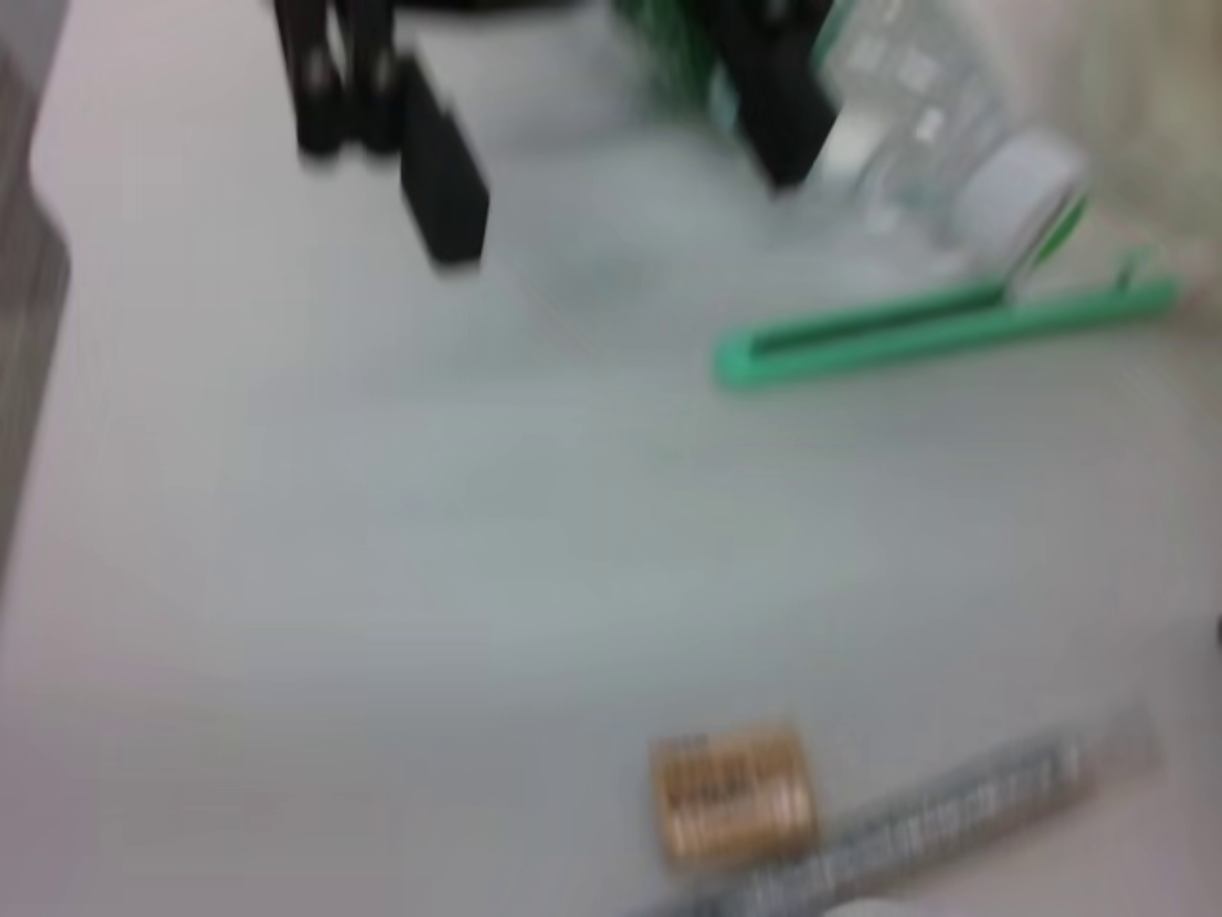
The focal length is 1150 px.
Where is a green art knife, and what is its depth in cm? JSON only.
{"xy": [946, 325], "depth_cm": 29.8}
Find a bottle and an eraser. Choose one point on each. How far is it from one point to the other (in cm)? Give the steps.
Bottle: at (917, 106), depth ~ 29.9 cm
Eraser: at (730, 791), depth ~ 23.6 cm
Difference across the image ~ 16.7 cm
Depth difference = 29.9 - 23.6 = 6.3 cm
Straight-line distance = sqrt(difference across the image**2 + depth difference**2) = sqrt(16.7**2 + 6.3**2) = 17.8 cm
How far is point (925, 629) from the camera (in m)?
0.265
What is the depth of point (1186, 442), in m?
0.283
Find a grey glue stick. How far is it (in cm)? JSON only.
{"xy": [917, 824], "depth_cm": 23.7}
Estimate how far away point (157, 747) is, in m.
0.271
